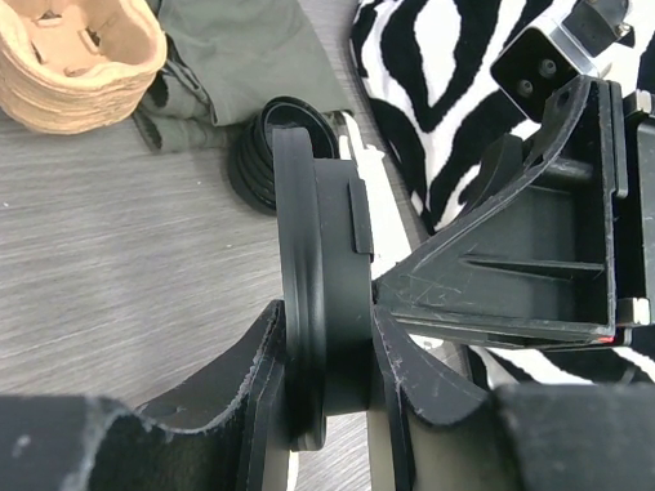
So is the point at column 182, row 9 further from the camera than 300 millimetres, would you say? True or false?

true

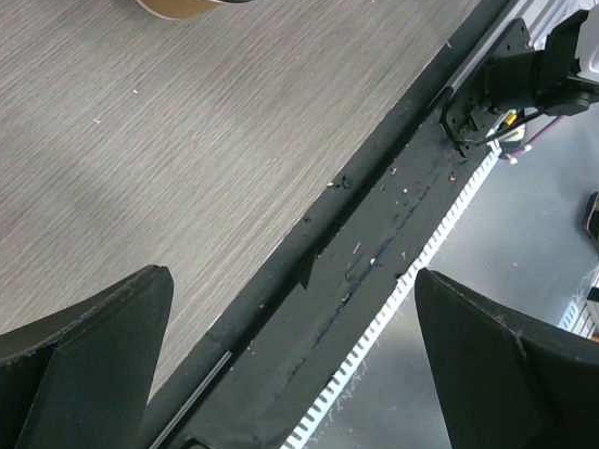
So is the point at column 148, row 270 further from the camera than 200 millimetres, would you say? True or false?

false

